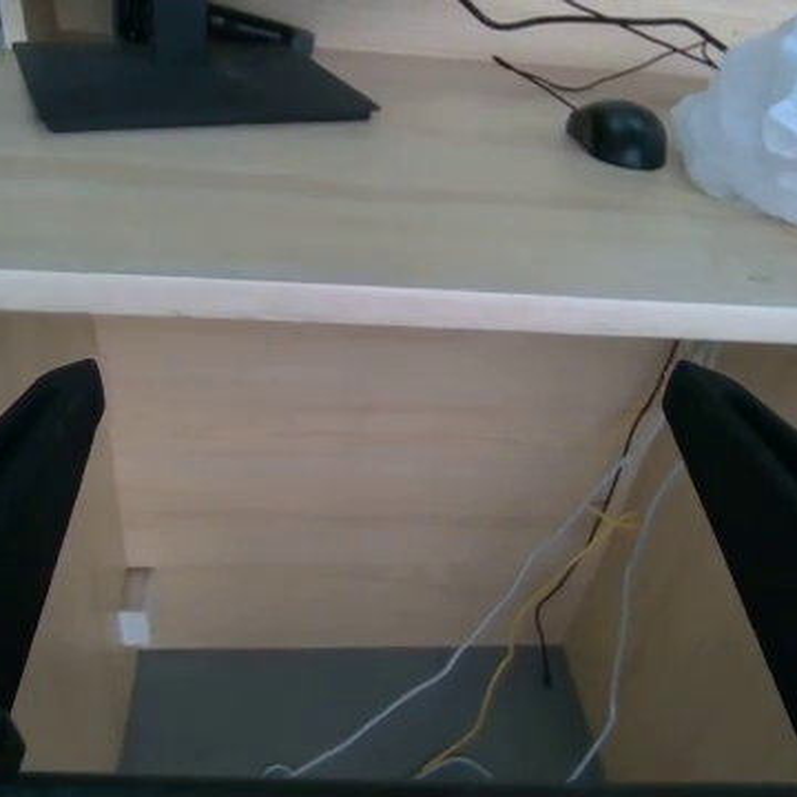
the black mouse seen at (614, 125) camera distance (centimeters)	48.7
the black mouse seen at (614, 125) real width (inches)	2.8
